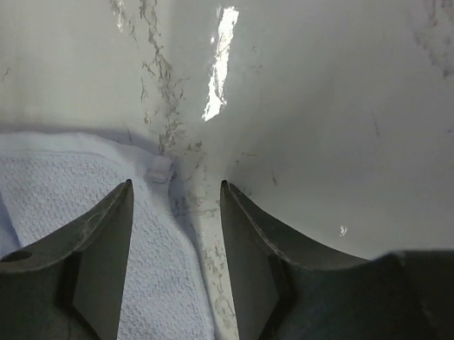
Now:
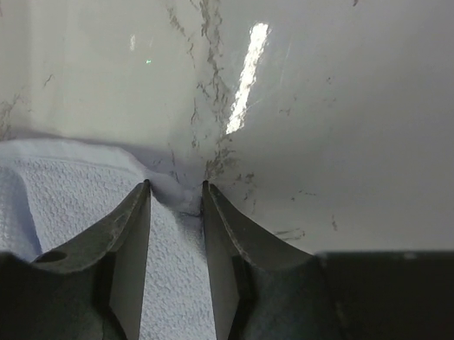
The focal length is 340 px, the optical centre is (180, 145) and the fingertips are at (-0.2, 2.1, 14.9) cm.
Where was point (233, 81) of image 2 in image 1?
[173, 58]
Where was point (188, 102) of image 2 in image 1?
[136, 81]
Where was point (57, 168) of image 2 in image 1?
[23, 159]
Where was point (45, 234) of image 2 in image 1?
[20, 224]
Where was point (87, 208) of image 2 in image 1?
[58, 193]
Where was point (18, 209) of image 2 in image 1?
out of view
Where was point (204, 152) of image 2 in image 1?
[155, 127]
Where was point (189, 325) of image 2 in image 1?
[163, 293]
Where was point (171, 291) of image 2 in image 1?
[143, 263]
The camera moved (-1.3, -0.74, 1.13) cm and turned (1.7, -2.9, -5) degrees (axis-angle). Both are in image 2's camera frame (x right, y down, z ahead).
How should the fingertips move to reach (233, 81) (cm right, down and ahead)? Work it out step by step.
Same point in image 1: (173, 58)
Lens distortion: small
Corrected for the turn = (173, 58) rotated by (-1.7, 2.9, 5) degrees = (197, 69)
Shift in x = 197 - 233 = -36 px
Pixels from centre = 197 - 180 = 17 px
Depth = (focal length * move right - pixels from centre * move ahead) / shift = (340 * (-1.3) - 17 * 1.13) / (-36) = (-442 - 19.21) / (-36) = -461.21 / (-36) = 12.8 cm
Right of the camera = (x - centre x) * depth / focal length = (233 - 180) * 12.8 / 340 = 2.0 cm
Down from the camera = (y - centre y) * depth / focal length = (81 - 145) * 12.8 / 340 = -2.4 cm
Offset = (right, down, depth) - fingertips = (2.0, -2.4, 12.8) - (-0.2, 2.1, 14.9) = (2.2, -4.5, -2.1) cm
Between the fingers? no
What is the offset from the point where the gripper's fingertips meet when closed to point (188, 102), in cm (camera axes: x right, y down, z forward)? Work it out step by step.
Same point in image 1: (136, 81)
Lens distortion: small
Corrected for the turn = (136, 81) rotated by (-1.7, 2.9, 5) degrees = (159, 89)
Shift in x = 159 - 188 = -29 px
Pixels from centre = 159 - 180 = -21 px
Depth = (focal length * move right - pixels from centre * move ahead) / shift = (340 * (-1.3) - (-21) * 1.13) / (-29) = (-442 - (-23.73)) / (-29) = -418.27 / (-29) = 14.4 cm
Right of the camera = (x - centre x) * depth / focal length = (188 - 180) * 14.4 / 340 = 0.3 cm
Down from the camera = (y - centre y) * depth / focal length = (102 - 145) * 14.4 / 340 = -1.8 cm
Offset = (right, down, depth) - fingertips = (0.3, -1.8, 14.4) - (-0.2, 2.1, 14.9) = (0.5, -3.9, -0.5) cm
Between the fingers? no
